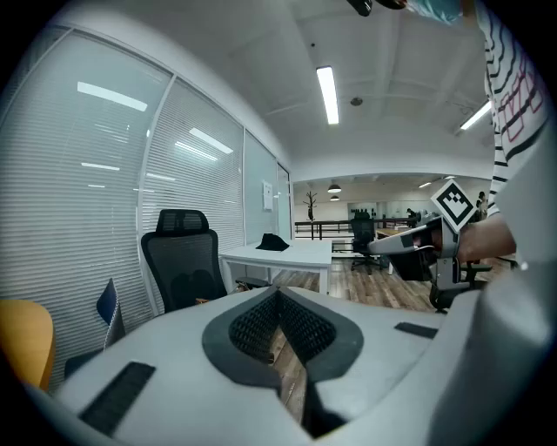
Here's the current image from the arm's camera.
what is distance of the chair at pixel (182,261) to the camera
I need it in m.
Answer: Roughly 0.72m from the viewpoint.
How far is the chair at pixel (182,261) from point (264,141)? I need it in m.
Answer: My estimate is 2.27m.
How much distance separates the camera from point (264,141)? I need it in m.
Answer: The camera is 2.15m from point (264,141).
Is point (334,145) farther from the camera than point (196,293)? Answer yes or no.
Answer: yes
